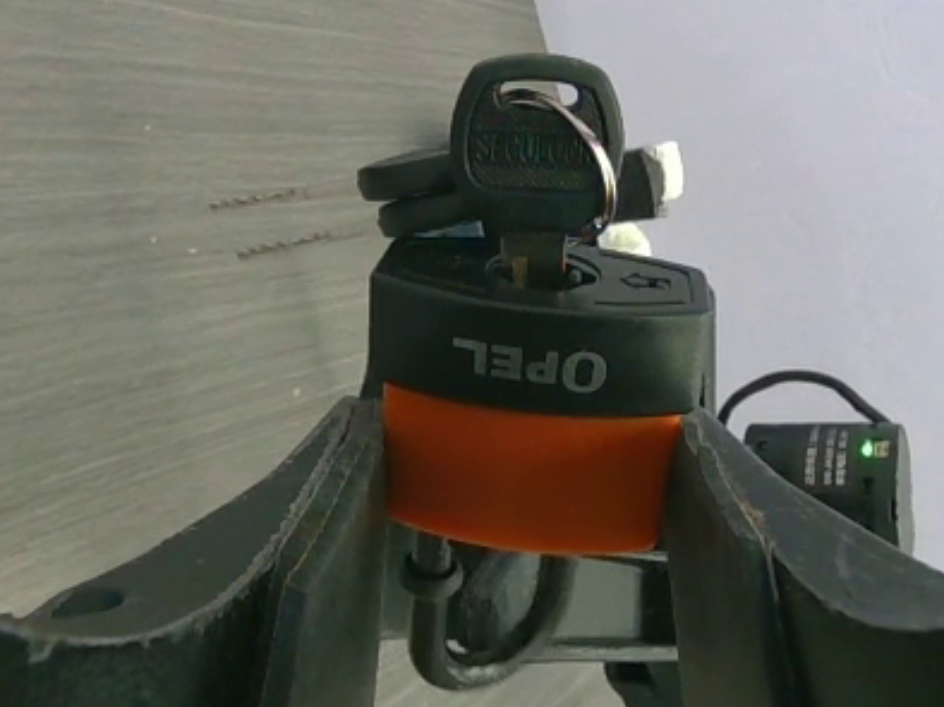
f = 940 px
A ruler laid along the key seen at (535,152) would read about 1.2 in.
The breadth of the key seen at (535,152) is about 0.8 in.
